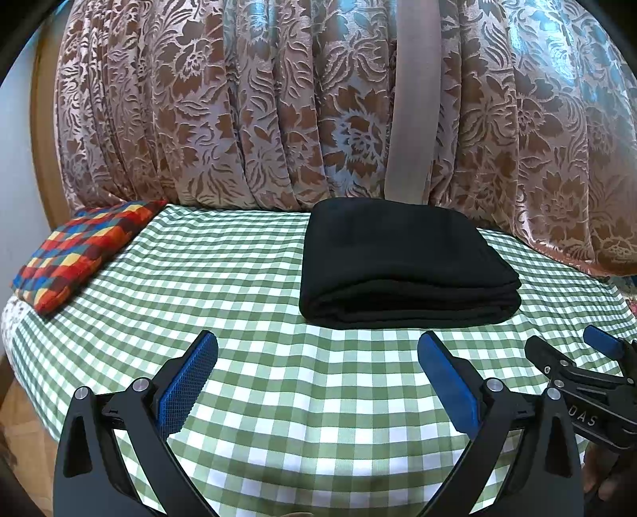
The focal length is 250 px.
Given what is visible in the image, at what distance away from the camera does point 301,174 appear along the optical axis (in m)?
0.48

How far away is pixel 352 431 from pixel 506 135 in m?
0.53

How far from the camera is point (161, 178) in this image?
539 mm

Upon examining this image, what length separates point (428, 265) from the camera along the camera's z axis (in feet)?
0.82

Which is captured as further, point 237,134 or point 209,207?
point 209,207

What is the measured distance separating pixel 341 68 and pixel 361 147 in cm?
16.3

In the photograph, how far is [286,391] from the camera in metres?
0.20

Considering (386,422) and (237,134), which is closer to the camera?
(386,422)

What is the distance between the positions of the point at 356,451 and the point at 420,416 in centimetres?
6.5

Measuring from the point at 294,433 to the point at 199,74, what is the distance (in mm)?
596

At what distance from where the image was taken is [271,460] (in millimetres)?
145

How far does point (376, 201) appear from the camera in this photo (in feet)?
1.28

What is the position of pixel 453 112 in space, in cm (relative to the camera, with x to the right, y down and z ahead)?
(25.2, -28.8, 34.3)

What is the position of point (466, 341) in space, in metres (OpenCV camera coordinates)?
(0.173, 0.089, 0.242)

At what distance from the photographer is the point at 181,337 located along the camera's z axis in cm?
25.5

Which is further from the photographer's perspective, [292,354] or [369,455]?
[292,354]

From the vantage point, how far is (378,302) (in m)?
0.26

